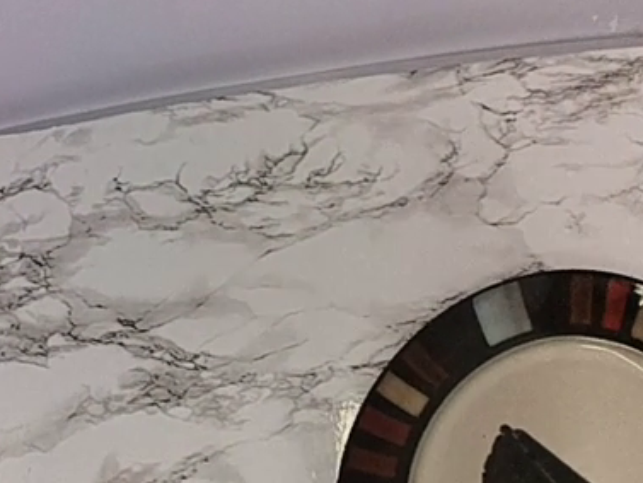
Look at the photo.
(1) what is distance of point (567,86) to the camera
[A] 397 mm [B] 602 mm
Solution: A
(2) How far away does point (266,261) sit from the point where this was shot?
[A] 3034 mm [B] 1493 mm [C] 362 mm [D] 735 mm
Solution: C
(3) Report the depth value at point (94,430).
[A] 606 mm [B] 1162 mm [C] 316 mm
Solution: C
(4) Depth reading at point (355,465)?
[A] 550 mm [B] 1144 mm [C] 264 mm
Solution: C
